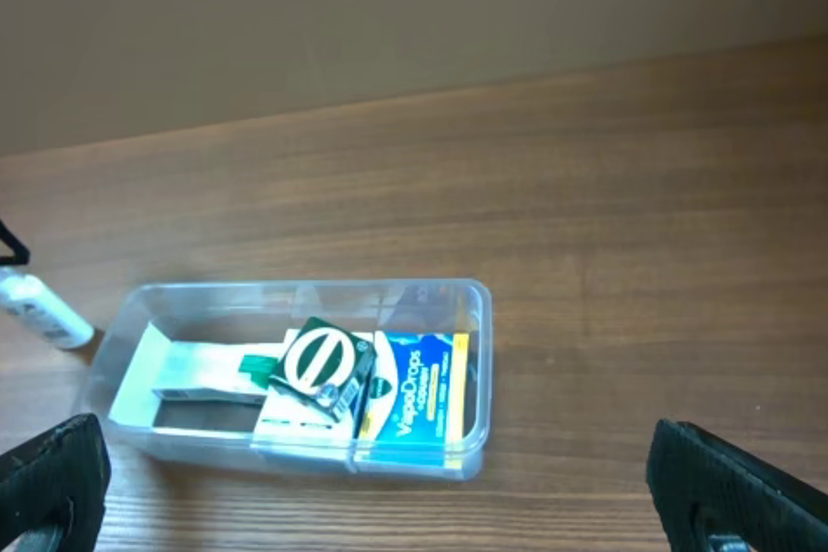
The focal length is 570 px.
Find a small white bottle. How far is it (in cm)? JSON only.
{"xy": [23, 296], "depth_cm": 53.2}
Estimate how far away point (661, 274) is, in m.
0.508
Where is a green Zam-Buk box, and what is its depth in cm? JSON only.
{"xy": [321, 370], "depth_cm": 43.4}
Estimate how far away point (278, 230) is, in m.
0.642
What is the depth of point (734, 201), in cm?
54.0
